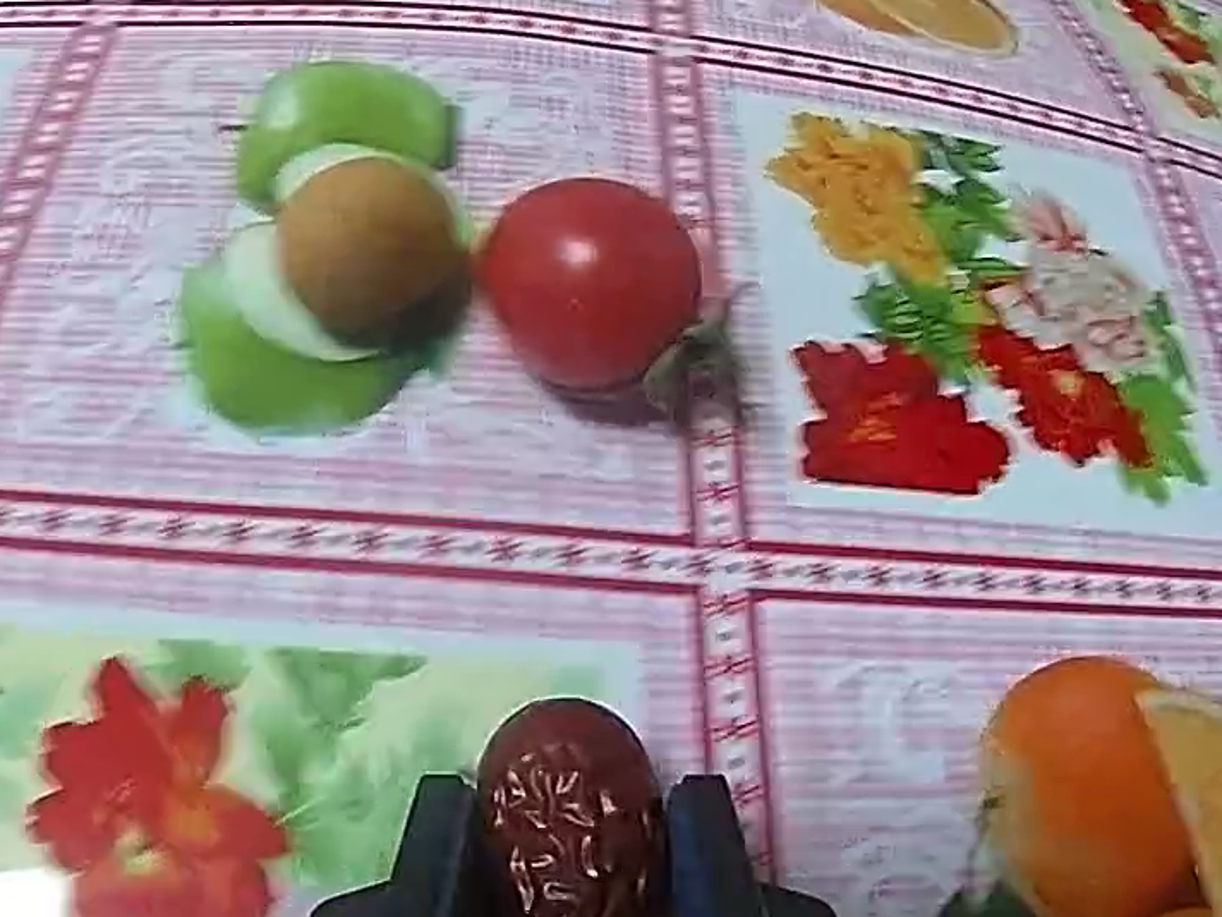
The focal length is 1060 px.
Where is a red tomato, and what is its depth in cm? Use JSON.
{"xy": [592, 279], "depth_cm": 14.3}
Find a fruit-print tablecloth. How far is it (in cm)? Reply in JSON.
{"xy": [967, 613], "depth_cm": 15.4}
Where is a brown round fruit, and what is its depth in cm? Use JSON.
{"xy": [375, 248], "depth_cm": 14.9}
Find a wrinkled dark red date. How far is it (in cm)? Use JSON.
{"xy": [572, 837], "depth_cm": 10.9}
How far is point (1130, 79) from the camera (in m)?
0.24
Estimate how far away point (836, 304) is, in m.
0.18
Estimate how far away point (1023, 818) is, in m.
0.14
